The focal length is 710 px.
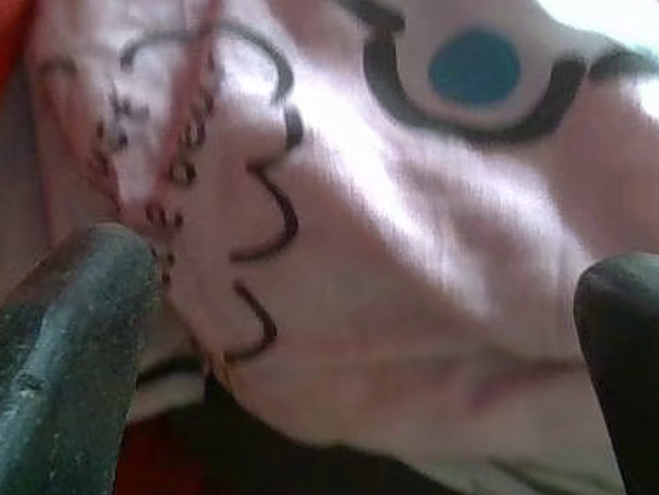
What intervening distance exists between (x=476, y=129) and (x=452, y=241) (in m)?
0.033

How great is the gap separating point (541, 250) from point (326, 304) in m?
0.066

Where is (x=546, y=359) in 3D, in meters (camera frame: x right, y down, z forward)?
(0.059, 0.031, 0.195)

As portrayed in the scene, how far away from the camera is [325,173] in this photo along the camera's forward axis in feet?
0.660

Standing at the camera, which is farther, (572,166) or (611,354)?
(572,166)

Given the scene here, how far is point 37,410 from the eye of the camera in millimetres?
61

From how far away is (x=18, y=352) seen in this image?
2.56 inches

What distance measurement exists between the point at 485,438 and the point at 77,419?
0.566 feet

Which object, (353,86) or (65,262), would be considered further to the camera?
(353,86)

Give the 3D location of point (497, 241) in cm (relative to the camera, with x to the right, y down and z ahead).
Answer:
(4.4, -0.2, 18.7)

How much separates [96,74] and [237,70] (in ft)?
0.184

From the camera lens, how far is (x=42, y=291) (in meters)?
0.076

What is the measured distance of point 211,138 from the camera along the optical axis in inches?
8.50

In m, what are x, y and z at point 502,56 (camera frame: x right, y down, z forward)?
(0.049, -0.054, 0.198)

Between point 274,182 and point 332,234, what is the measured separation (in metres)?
0.024

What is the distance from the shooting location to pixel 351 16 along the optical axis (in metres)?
0.215

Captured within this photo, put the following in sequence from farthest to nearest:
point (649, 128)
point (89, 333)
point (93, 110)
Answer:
point (93, 110), point (649, 128), point (89, 333)

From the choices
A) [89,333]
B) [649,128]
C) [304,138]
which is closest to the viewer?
[89,333]

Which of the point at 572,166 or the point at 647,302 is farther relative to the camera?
the point at 572,166

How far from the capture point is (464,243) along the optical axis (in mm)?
189

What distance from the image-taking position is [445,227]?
0.625 ft

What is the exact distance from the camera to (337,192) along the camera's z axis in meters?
0.199

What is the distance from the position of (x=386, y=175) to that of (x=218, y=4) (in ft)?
0.279
